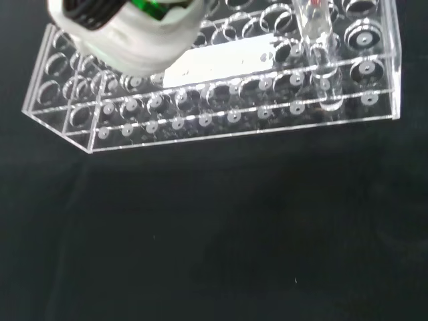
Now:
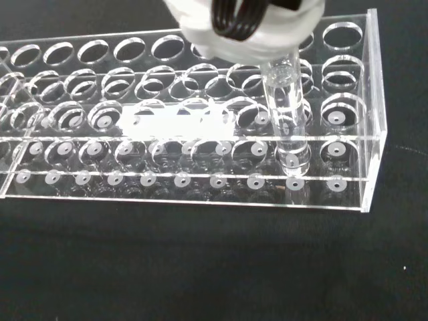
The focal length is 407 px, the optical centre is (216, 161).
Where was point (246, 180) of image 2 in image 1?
[289, 107]
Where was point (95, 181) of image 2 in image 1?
[161, 128]
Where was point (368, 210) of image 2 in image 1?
[398, 117]
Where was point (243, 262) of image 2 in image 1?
[295, 175]
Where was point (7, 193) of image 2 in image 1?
[93, 148]
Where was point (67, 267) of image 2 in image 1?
[155, 199]
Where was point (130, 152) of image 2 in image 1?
[186, 100]
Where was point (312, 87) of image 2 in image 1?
[338, 15]
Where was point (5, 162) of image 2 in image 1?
[89, 123]
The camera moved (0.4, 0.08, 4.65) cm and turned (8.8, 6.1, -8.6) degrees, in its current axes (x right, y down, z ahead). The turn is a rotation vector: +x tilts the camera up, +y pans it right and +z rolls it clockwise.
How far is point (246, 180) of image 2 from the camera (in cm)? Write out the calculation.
Match in image 1: (289, 107)
Lens distortion: small
Corrected for the turn = (289, 107) rotated by (-8.8, -6.1, 8.6) degrees = (247, 178)
Disparity in y = 178 − 180 = -2 px, too small to triangulate
Estimated depth ≈ 25.5 cm
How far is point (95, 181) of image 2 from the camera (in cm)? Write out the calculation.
Match in image 1: (161, 128)
Lens distortion: small
Corrected for the turn = (161, 128) rotated by (-8.8, -6.1, 8.6) degrees = (117, 179)
Disparity in x = 117 − 95 = 22 px
Pixels from centre = 117 − 216 = -99 px
Depth = (focal length × move right − pixels from centre × move ahead) ÷ disparity = (407 × 0.4 − (-99) × 4.65) ÷ 22 = (162.8 − (-460.35)) ÷ 22 = 623.15 ÷ 22 = 28.3 cm
